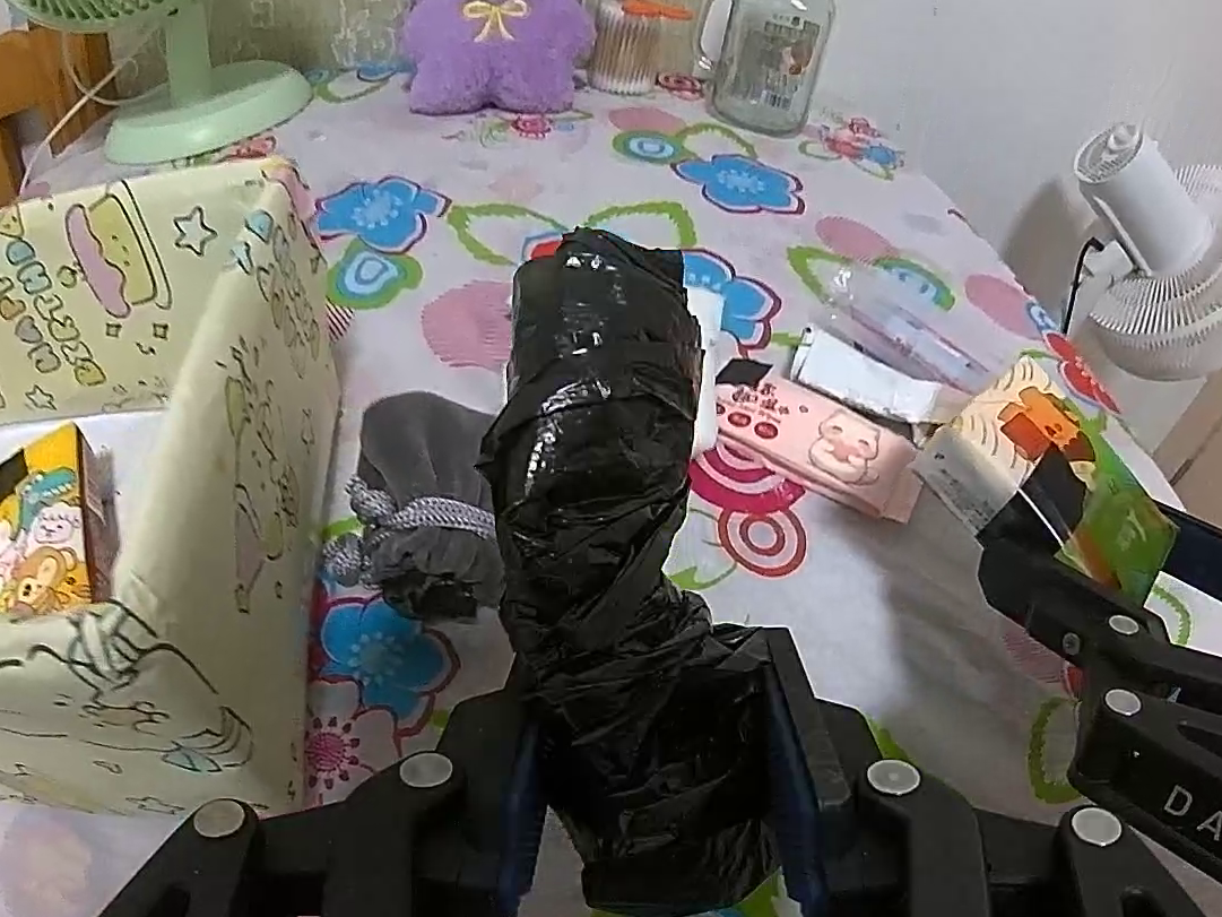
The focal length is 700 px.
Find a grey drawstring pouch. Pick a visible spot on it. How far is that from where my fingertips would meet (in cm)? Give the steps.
Where the fingertips would meet: at (649, 643), depth ~ 13.1 cm
Grey drawstring pouch: at (419, 499), depth ~ 16.6 cm
Ahead = object depth - fingertip depth = 16.6 - 13.1 = 3.5 cm
Right of the fingertips ~ -5.7 cm
Down from the fingertips ~ -2.5 cm
Total distance = sqrt(ahead**2 + right**2 + down**2) = sqrt(3.5**2 + (-5.7)**2 + (-2.5)**2) = 7.1 cm
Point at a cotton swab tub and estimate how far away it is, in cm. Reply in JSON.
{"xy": [629, 46], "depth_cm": 46.9}
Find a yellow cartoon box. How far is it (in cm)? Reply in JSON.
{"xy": [239, 397], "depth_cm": 12.0}
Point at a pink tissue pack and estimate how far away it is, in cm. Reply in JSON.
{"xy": [815, 442], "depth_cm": 24.6}
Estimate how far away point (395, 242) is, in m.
0.31
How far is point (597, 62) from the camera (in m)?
0.49
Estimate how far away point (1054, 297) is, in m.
0.84
